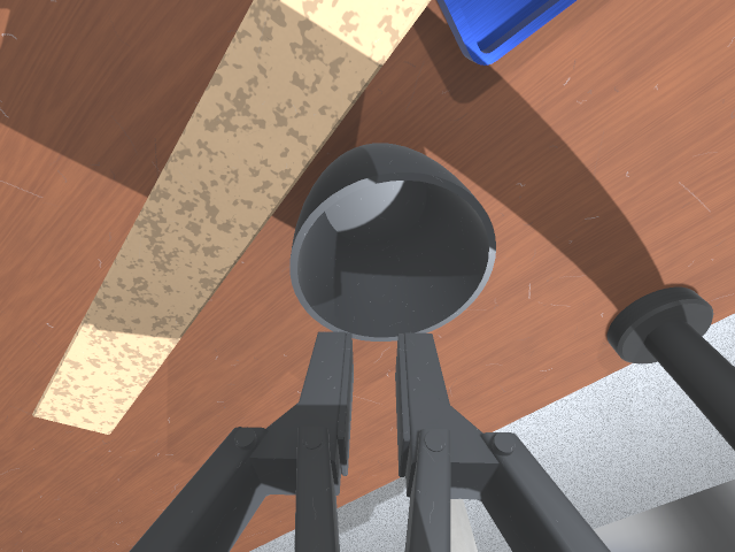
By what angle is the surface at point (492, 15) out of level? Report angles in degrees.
0 degrees.
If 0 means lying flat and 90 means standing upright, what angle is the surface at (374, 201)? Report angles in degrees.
0 degrees.
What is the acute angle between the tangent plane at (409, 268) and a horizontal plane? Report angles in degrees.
77 degrees.
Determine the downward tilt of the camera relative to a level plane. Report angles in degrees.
52 degrees.
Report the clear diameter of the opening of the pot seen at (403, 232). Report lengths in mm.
102 millimetres.
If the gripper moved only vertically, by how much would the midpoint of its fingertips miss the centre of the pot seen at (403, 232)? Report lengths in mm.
37 millimetres.
